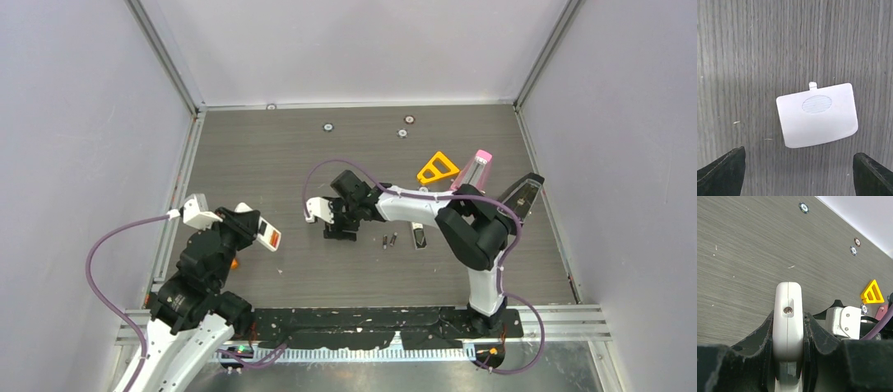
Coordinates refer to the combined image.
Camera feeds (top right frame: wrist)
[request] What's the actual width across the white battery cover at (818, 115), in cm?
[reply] I'd say 4.9 centimeters.
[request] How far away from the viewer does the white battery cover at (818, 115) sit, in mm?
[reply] Maybe 161 millimeters.
